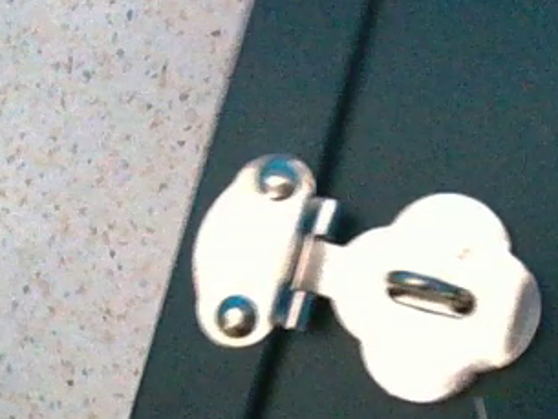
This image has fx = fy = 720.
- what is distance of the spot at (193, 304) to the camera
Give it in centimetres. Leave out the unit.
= 8.4
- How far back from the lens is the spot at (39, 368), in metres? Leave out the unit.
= 0.253
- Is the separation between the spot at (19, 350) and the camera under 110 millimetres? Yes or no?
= no
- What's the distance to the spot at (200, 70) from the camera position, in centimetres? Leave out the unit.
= 25.3
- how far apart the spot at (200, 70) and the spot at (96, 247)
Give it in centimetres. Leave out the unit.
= 6.9
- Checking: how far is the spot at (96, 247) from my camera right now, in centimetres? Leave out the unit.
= 25.4
